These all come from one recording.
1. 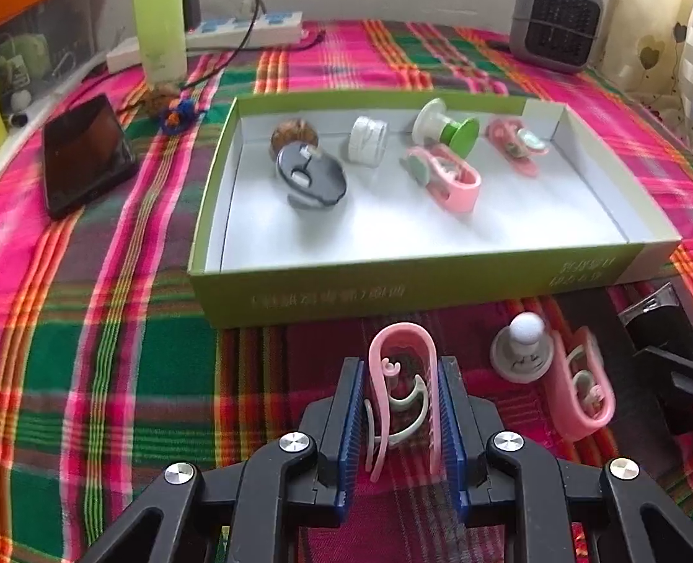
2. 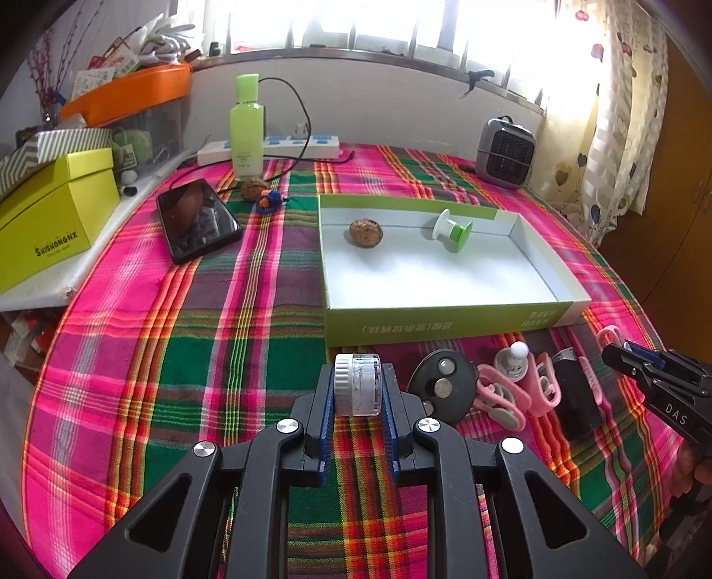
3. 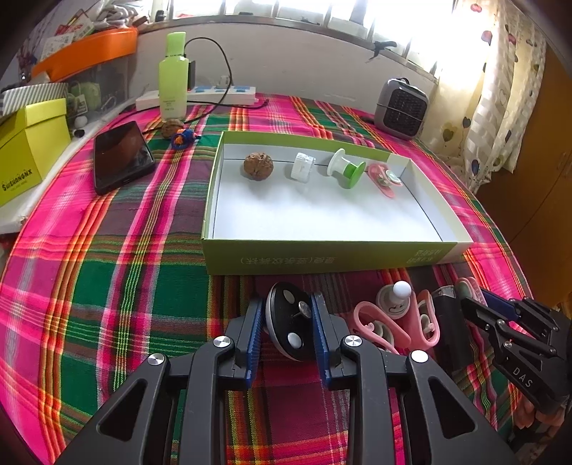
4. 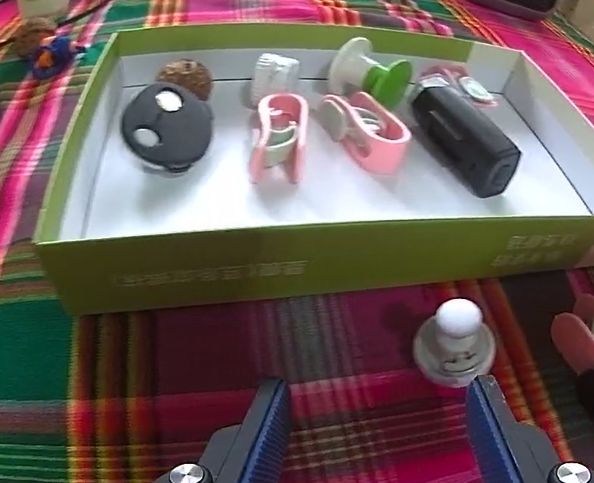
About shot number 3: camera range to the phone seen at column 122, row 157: 0.190 meters
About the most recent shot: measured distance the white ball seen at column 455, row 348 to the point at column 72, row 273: 0.117 meters
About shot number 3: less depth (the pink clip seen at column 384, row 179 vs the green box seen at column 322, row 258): the green box
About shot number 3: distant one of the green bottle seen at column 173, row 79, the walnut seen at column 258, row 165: the green bottle
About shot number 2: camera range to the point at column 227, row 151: 0.383 meters
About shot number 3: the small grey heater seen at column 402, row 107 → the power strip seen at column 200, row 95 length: 0.418 meters
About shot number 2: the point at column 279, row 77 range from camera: 0.435 meters
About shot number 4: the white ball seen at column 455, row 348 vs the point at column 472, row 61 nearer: the white ball seen at column 455, row 348
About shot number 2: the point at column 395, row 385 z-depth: 0.102 meters
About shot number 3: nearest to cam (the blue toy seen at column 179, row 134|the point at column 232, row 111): the blue toy seen at column 179, row 134
